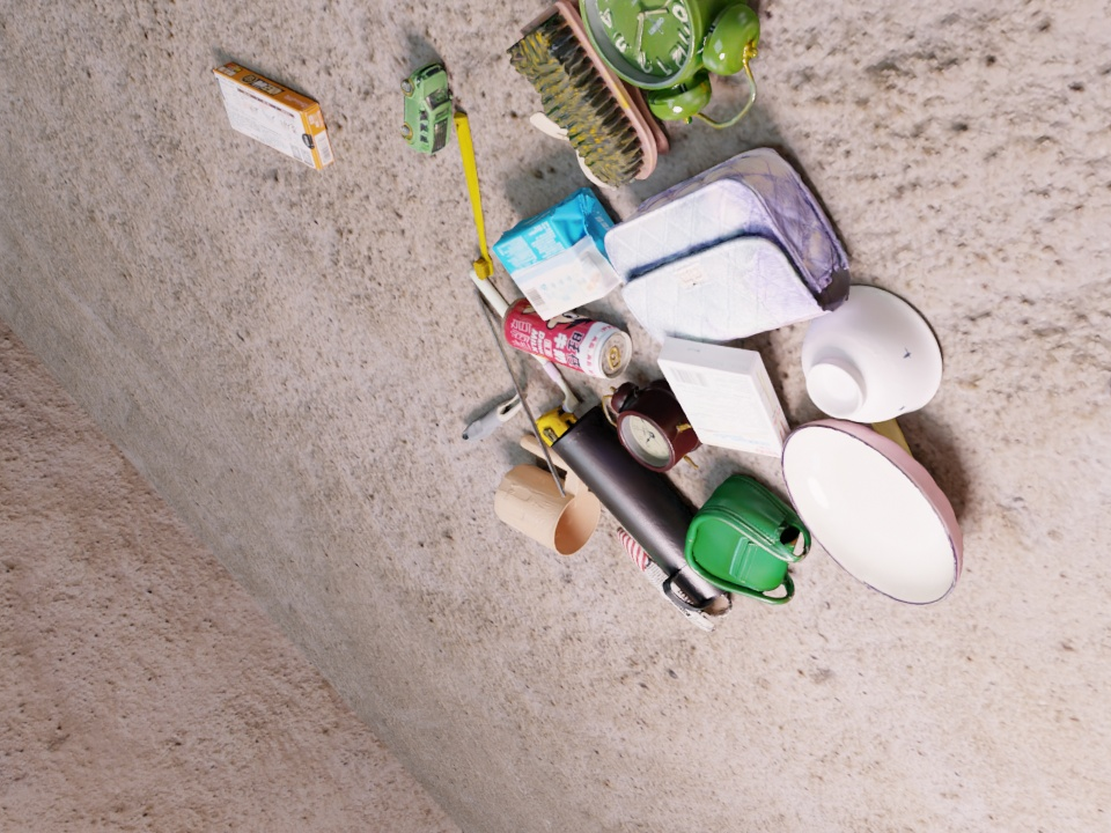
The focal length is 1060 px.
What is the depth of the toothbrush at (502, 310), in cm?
115.1
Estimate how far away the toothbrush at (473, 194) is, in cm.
105.7
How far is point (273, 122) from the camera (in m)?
1.170
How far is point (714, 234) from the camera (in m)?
0.814
